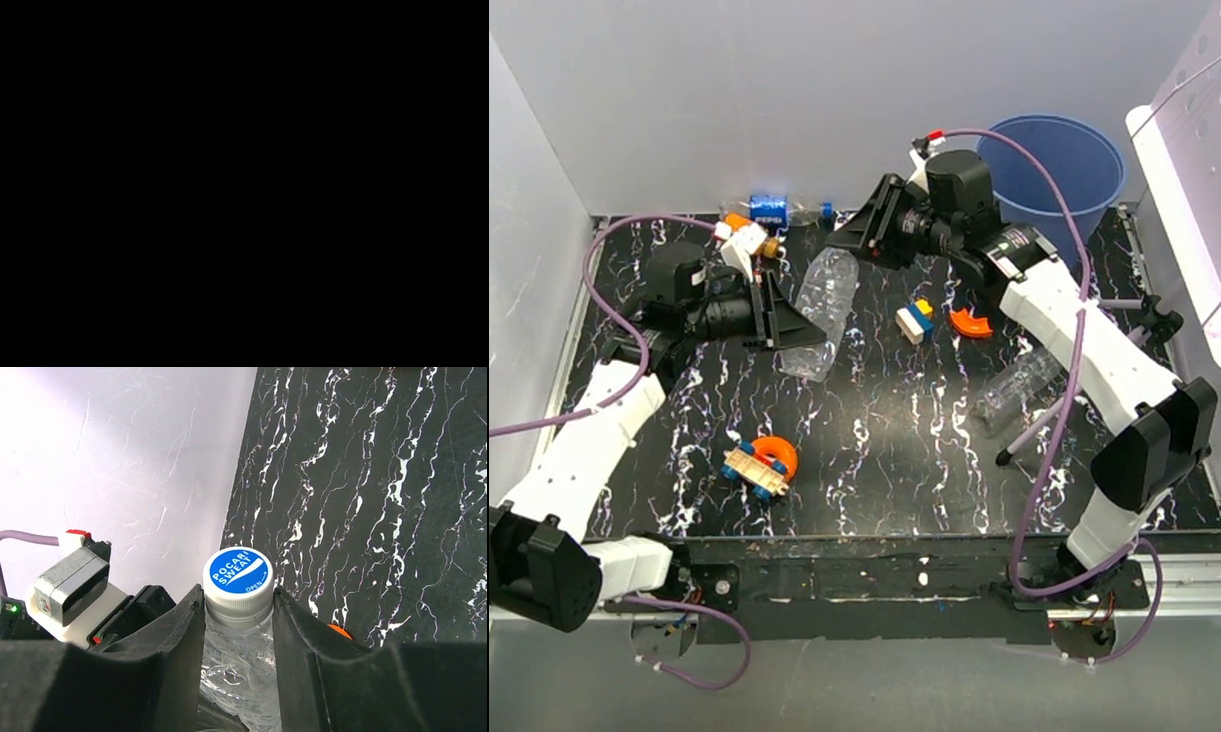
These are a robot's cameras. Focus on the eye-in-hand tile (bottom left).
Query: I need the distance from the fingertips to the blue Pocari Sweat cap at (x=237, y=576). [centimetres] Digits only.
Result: 2.2
